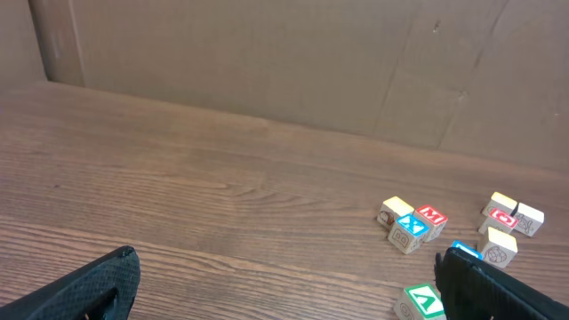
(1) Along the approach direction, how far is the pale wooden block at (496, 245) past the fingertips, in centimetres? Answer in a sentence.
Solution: Looking down the gripper's axis, the fingertips are behind the pale wooden block at (496, 245) by 18.7 centimetres.
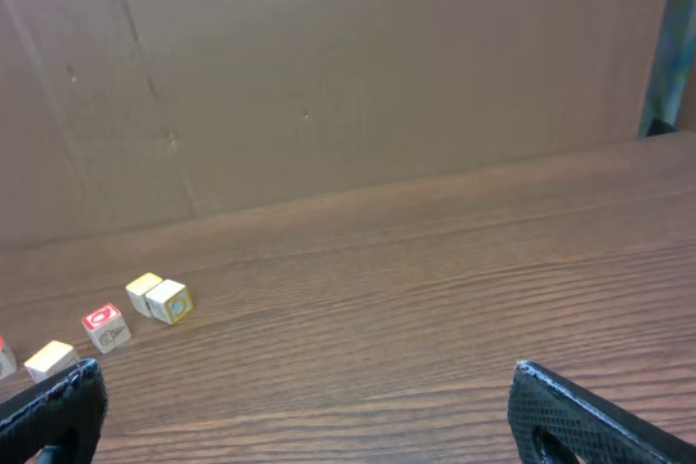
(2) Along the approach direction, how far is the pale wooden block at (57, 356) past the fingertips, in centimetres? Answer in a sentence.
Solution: Looking down the gripper's axis, the fingertips are behind the pale wooden block at (57, 356) by 20.4 centimetres.
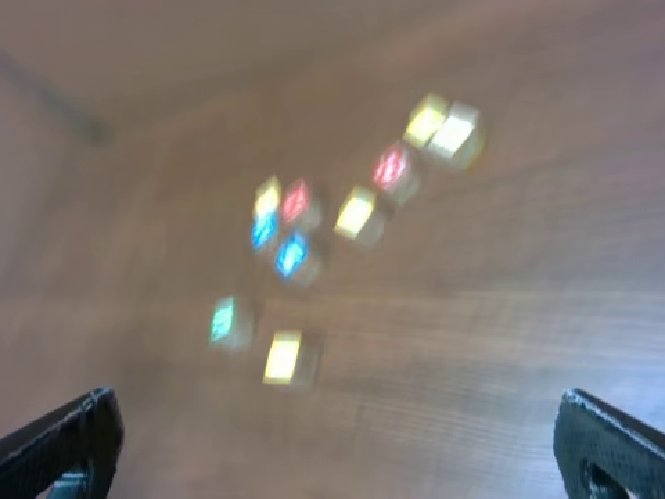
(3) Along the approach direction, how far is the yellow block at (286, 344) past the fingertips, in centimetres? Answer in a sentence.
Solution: Looking down the gripper's axis, the fingertips are behind the yellow block at (286, 344) by 23.8 centimetres.
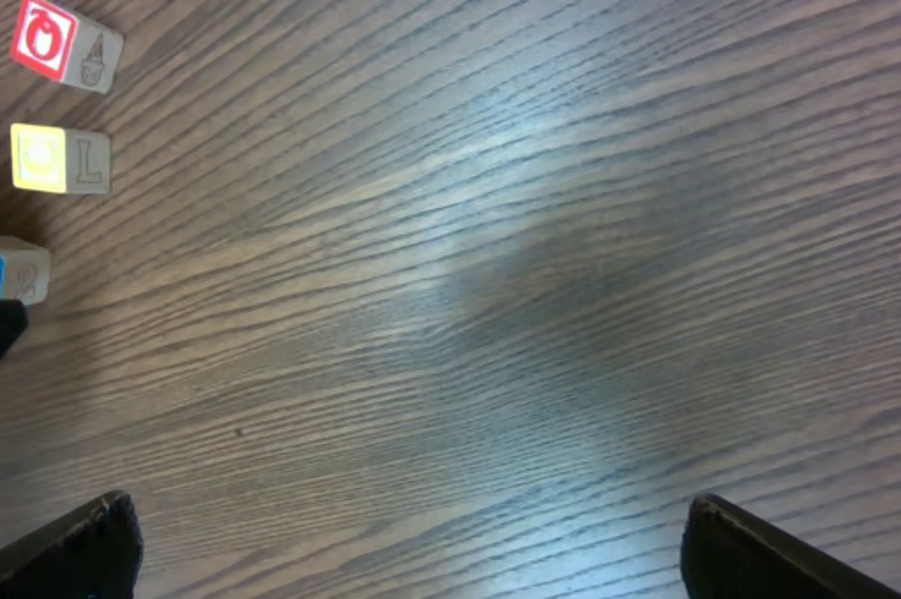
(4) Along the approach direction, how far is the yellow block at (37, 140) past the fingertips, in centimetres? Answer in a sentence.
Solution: Looking down the gripper's axis, the fingertips are behind the yellow block at (37, 140) by 20.0 centimetres.
